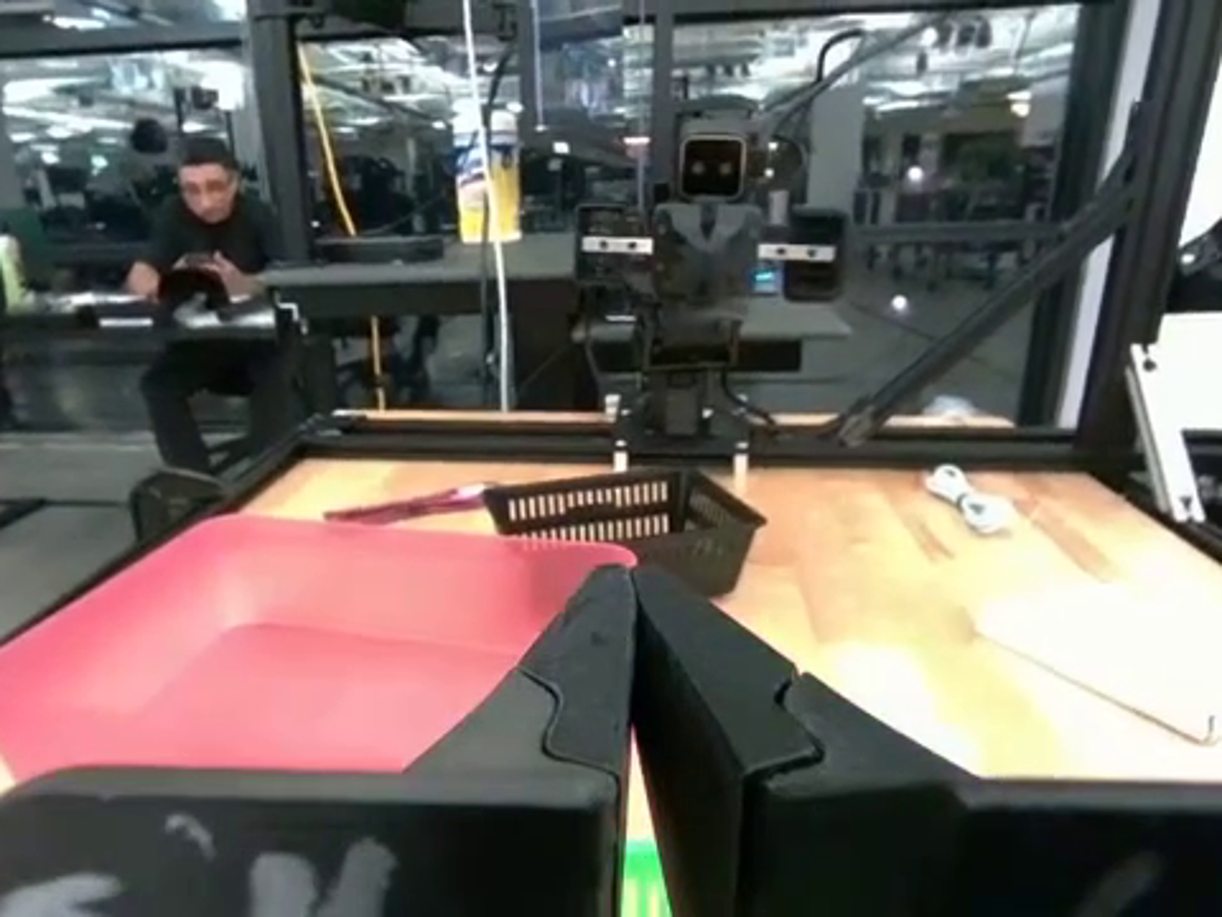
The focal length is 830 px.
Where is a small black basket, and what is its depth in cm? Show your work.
Pixel: (663, 513)
Opposite edges: (538, 484), (750, 548)
Size in pixels = √((750 − 538)² + (548 − 484)²) = 221 px
Actual size ≈ 15.1 cm
Depth = focal length × actual size ÷ size in pixels = 830 × 15.1 ÷ 221 = 56.7 cm
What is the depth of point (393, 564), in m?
0.465
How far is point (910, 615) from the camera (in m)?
0.490
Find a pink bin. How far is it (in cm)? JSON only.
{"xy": [296, 645], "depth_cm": 47.0}
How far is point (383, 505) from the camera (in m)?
0.666
